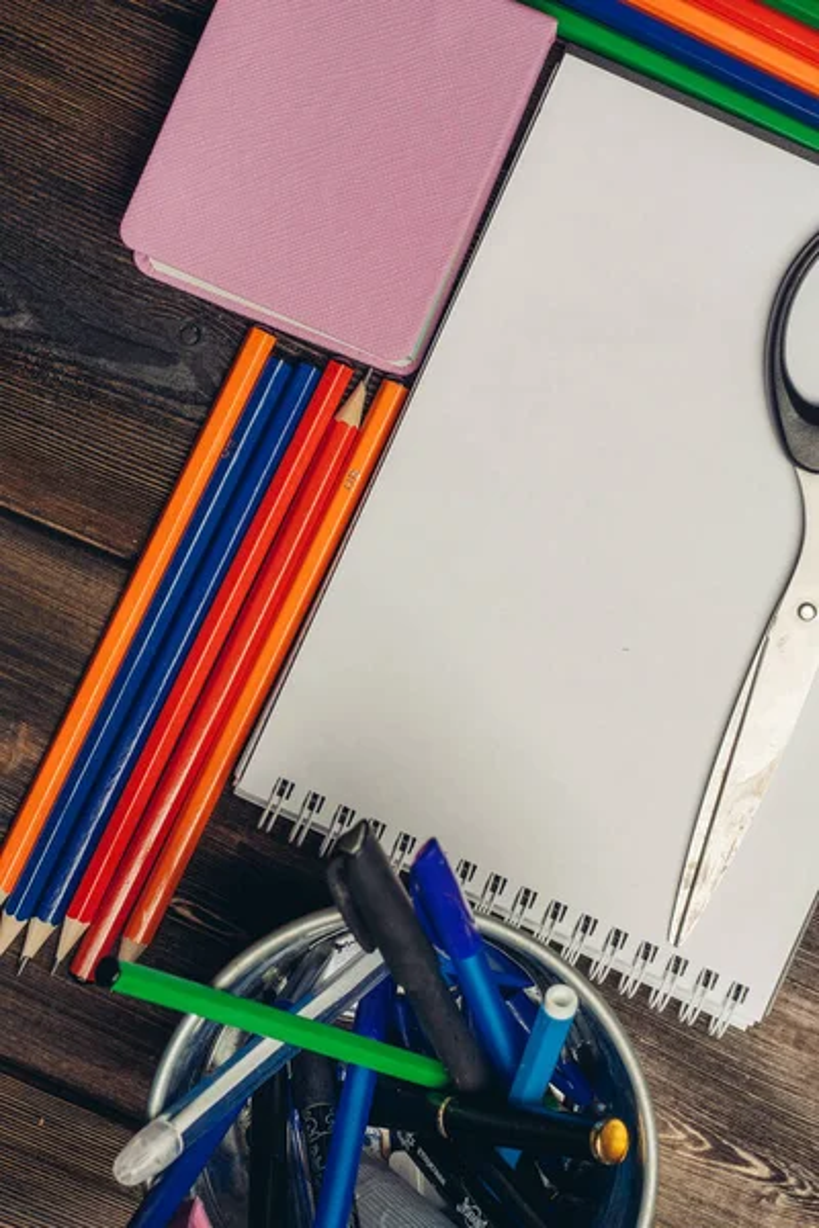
How big is the blue pencil at <175, 643> along its longest side?
A: 5.8 inches B: 2.8 inches
A: 5.8 inches
Planning a pinch grasp on the blue pen at <236, 1079>: how wide is it?
0.3 inches.
Can the hand, opened 3 inches, get around the metal pen holder at <512, 942>?
A: No B: Yes
A: No
